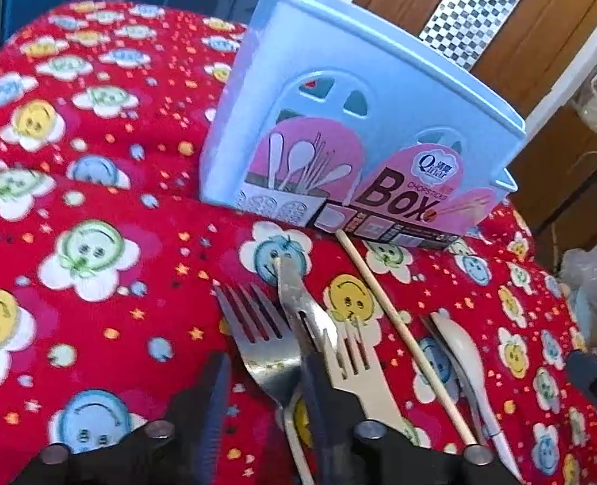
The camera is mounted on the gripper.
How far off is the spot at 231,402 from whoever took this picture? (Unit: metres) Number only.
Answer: 0.116
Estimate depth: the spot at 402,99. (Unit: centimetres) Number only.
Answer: 13.7
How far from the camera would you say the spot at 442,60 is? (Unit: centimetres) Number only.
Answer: 18.5
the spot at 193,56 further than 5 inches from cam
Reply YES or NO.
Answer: YES
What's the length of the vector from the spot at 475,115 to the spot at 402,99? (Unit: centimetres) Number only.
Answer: 4.0
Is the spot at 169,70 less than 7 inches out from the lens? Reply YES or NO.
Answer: NO
